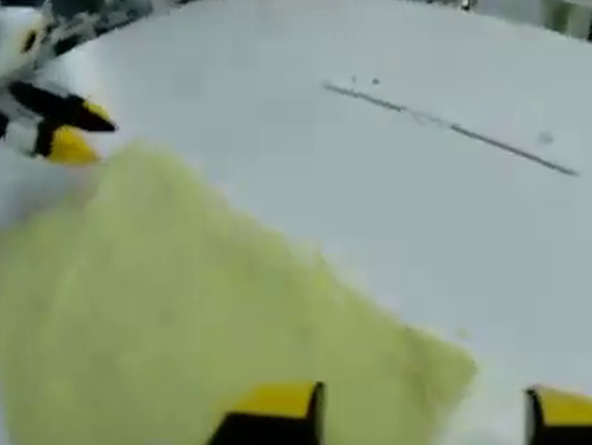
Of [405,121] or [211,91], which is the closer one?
[405,121]

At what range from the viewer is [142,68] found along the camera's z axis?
674mm

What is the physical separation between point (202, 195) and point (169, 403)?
162mm

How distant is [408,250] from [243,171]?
0.155 metres

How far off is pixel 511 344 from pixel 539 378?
22mm

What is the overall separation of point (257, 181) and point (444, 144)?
0.506 feet

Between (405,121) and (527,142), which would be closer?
(527,142)

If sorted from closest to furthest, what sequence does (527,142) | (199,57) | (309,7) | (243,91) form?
(527,142)
(243,91)
(199,57)
(309,7)

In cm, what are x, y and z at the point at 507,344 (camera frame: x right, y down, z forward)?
(9.6, 6.0, 14.9)

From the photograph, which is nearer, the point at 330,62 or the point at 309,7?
the point at 330,62

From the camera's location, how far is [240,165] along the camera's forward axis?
0.311m

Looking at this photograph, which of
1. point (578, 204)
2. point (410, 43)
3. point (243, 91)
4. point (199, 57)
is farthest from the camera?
point (199, 57)

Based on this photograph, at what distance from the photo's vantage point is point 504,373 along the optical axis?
139 millimetres

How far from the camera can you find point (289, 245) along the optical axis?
8.93 inches

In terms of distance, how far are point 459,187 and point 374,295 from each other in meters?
0.110

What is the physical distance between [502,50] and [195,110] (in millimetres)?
473

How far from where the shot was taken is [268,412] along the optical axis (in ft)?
0.304

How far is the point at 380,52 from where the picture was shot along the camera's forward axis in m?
0.506

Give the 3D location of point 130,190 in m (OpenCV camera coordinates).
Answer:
(-0.143, -0.025, 0.296)

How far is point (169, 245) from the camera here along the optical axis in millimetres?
238

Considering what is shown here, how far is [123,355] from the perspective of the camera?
179 millimetres

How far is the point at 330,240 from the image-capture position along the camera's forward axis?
226 mm

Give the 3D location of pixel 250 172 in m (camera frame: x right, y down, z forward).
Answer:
(-0.037, -0.039, 0.300)
